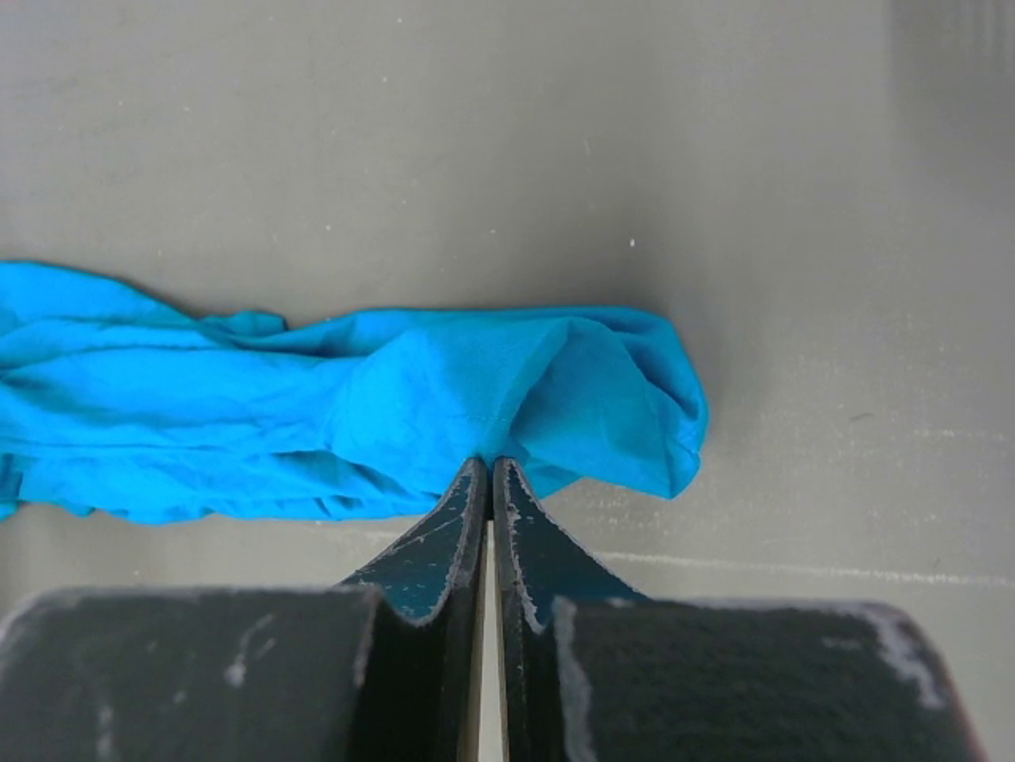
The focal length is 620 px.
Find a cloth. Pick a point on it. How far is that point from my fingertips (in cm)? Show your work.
Where the fingertips would meet: pixel (491, 470), depth ≈ 14.9 cm
Cloth: pixel (149, 413), depth ≈ 32.9 cm
Forward = object depth − fingertip depth = 32.9 − 14.9 = 18.0 cm
Right of the fingertips ≈ -18.7 cm
Down from the fingertips ≈ -0.5 cm
Straight-line distance = √(forward² + right² + down²) = √(18.0² + (-18.7)² + (-0.5)²) = 26.0 cm
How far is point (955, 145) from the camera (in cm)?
22.3
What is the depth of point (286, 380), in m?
0.302
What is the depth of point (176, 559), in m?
0.401
